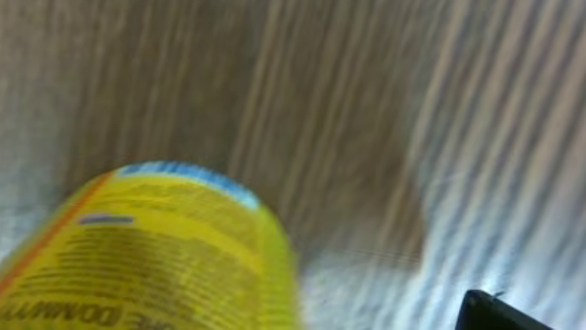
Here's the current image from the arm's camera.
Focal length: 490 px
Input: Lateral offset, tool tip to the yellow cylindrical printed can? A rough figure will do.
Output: Left 12 mm.
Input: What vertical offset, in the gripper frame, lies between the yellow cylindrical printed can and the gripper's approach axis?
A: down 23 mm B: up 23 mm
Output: B: up 23 mm
